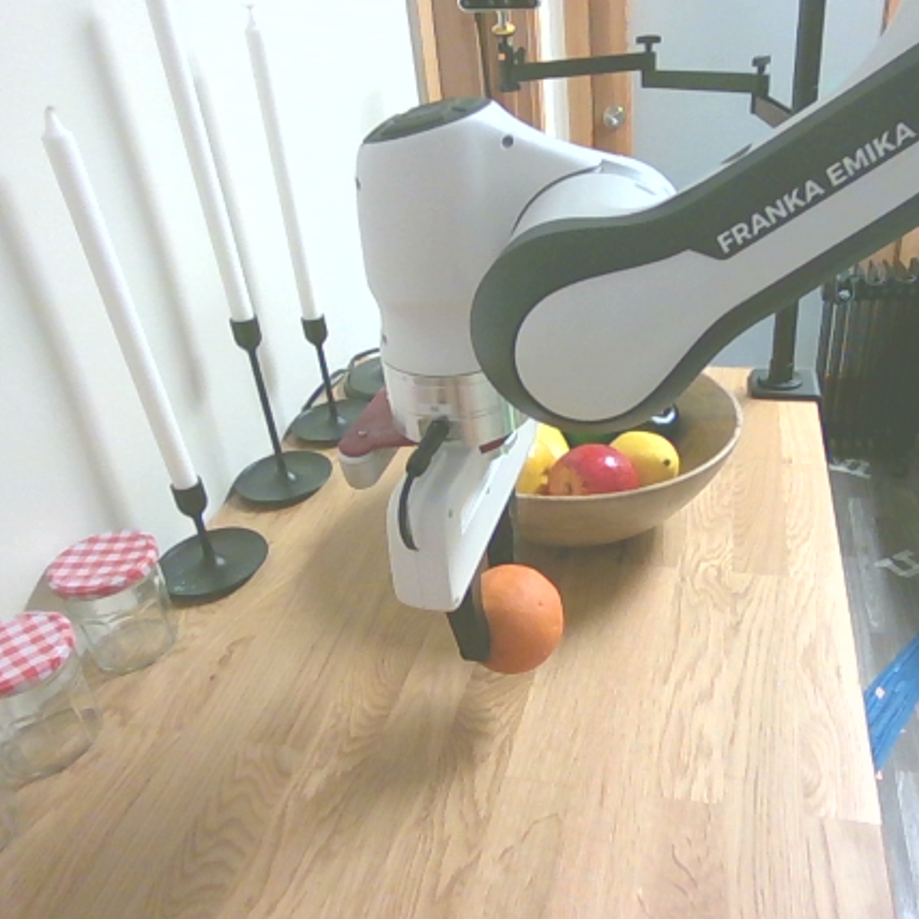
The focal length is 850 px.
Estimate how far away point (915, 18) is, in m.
0.326
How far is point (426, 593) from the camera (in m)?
0.472
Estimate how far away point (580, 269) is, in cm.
34.0
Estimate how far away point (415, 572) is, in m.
0.466
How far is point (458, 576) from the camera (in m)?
0.480
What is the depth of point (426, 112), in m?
0.431
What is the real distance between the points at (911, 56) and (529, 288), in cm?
16.6
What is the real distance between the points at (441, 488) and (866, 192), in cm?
25.1
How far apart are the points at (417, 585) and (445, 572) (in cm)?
1.9
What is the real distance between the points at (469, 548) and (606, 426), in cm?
15.6
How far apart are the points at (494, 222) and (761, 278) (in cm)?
14.9
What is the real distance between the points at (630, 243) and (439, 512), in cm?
18.5
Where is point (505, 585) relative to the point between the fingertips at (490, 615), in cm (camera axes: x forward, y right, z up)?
2.1, 1.0, 1.8
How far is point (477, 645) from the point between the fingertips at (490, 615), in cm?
3.8
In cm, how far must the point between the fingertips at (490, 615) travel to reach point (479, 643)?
4.0
